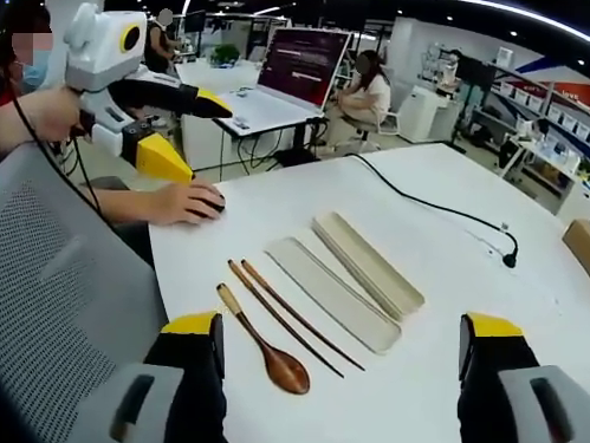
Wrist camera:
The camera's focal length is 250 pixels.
The camera sees the white table @ [442, 238] at a depth of 45.2 centimetres.
Straight-line distance, the spot at pixel [131, 196] to the white table @ [442, 238]: 63.2 centimetres.
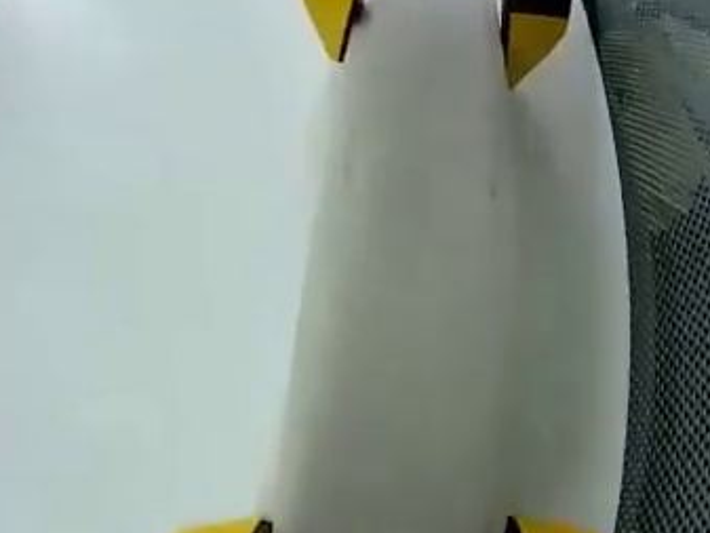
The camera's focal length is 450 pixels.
The camera sees the white tabletop @ [62, 274] at a depth of 15.4 centimetres.
Straight-line distance, the white tabletop @ [62, 274] to the spot at pixel [462, 119]: 15.9 centimetres.
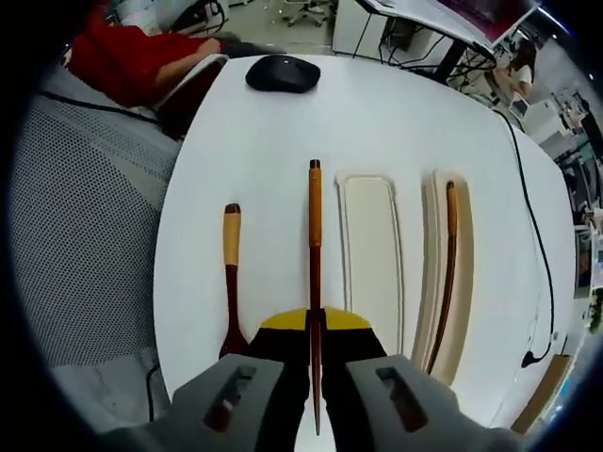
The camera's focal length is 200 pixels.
The camera sees the white worktop @ [376, 114] at a depth of 21.2 centimetres.
Straight-line distance, the cutlery case @ [376, 259] to the white worktop @ [376, 114]: 17.2 centimetres.
